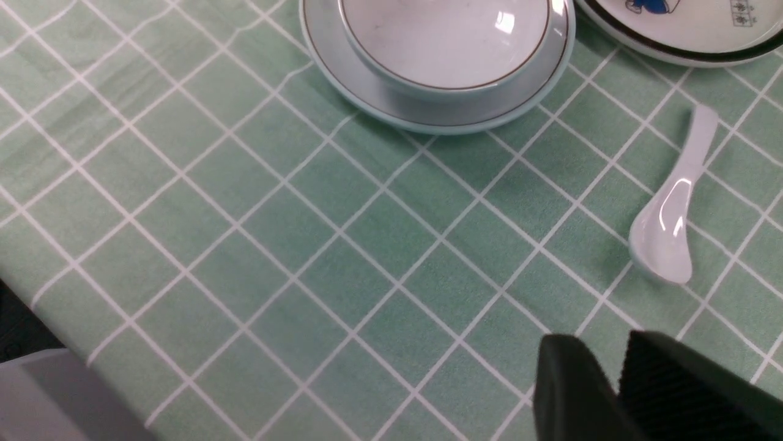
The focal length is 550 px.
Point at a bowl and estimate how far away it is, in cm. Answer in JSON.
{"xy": [447, 48], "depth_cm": 36.0}
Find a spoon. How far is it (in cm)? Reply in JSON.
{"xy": [656, 239], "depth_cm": 34.0}
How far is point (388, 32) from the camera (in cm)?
35.9
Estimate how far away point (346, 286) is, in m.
0.33
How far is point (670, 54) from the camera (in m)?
0.37
